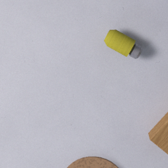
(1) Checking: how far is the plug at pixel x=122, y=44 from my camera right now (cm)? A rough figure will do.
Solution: 37 centimeters
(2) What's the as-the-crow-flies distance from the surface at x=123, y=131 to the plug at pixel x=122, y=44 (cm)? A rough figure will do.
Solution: 13 centimeters
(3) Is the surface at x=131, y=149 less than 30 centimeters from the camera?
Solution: No
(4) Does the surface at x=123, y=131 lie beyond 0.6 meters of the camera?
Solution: No
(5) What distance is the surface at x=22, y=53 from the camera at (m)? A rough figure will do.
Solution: 0.42 meters
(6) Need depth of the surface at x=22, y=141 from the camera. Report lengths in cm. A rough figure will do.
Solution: 44 centimeters
